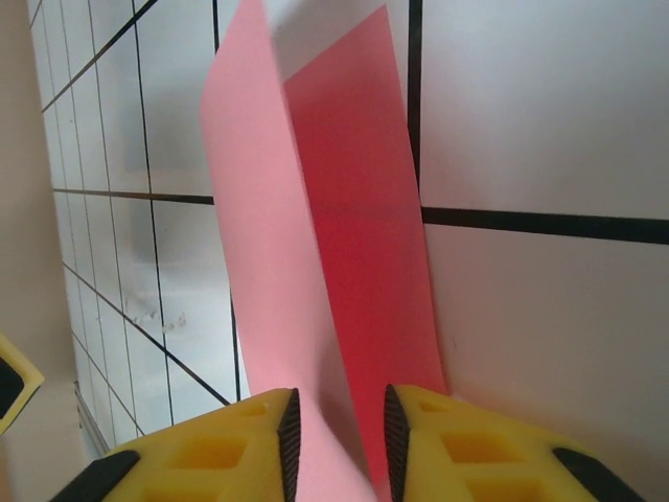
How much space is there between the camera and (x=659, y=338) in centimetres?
6.7

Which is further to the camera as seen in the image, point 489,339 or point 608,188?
point 489,339

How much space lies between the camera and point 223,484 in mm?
56

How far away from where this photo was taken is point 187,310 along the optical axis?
0.747 ft

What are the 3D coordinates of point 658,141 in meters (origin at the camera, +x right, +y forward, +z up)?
(0.051, 0.064, 0.018)

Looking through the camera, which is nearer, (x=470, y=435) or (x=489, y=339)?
(x=470, y=435)

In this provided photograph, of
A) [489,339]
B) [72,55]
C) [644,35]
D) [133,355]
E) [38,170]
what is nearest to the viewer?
[644,35]

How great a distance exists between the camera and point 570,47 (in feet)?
0.235

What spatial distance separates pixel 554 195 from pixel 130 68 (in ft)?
0.849

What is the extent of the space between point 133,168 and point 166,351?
0.399 ft

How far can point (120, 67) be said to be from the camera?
0.859ft

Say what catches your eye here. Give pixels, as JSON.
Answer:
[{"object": "pink sheet", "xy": [261, 241]}]

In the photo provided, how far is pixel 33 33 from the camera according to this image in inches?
19.37

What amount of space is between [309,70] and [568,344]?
3.92 inches

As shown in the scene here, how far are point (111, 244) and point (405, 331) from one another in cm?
31.1

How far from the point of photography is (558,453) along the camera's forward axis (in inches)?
2.40

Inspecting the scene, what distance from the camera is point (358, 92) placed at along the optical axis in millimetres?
110

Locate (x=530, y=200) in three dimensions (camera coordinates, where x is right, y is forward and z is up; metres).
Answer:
(0.038, 0.080, 0.011)
